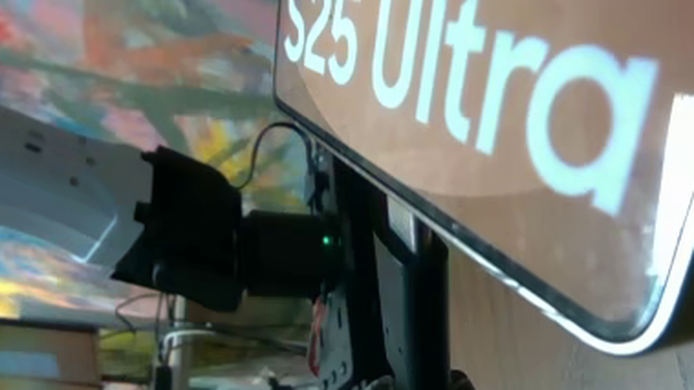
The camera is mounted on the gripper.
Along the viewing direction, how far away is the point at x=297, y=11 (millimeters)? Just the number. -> 89
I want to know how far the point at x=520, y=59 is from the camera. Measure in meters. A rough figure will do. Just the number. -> 0.05
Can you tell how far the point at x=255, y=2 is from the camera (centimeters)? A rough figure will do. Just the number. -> 96
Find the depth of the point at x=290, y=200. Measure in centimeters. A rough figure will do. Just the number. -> 146
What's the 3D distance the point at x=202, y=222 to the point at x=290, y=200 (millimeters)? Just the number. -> 1061
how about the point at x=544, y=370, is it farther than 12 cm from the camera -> Yes
